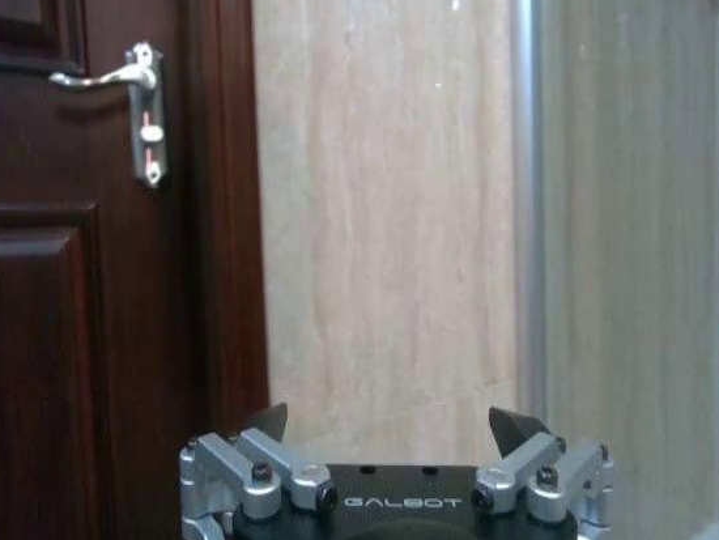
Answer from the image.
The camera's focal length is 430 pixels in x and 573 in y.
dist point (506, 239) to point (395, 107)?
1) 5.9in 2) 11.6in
2
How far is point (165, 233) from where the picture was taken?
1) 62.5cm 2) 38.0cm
1
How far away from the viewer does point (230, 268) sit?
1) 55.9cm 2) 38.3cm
1
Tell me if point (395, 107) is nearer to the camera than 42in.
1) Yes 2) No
1
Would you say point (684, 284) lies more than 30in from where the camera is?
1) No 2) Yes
2
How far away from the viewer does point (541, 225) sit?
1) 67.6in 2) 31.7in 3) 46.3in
2
